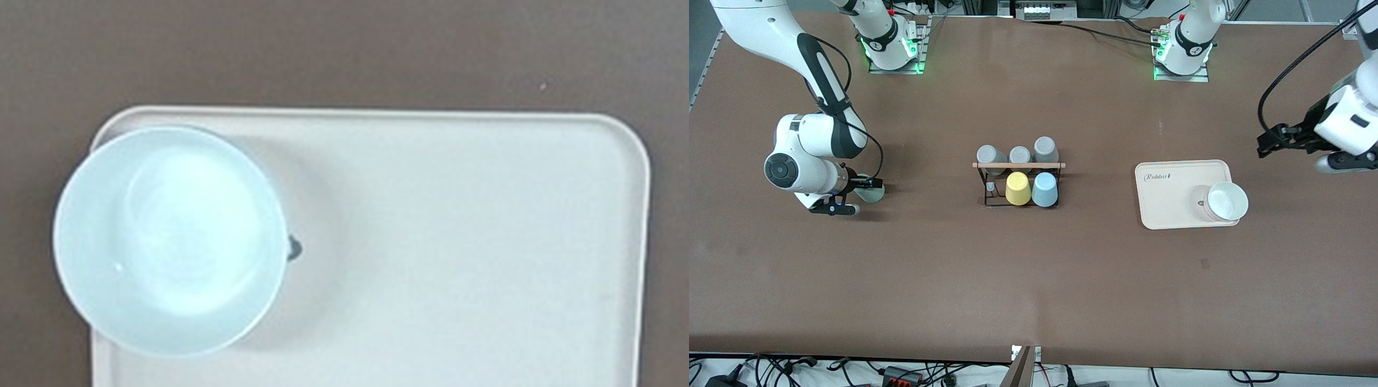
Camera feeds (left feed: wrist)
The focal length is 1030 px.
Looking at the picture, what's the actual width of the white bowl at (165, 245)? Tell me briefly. I'd estimate 12.0 centimeters.
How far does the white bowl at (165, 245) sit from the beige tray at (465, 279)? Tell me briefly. Looks like 16.6 centimeters.
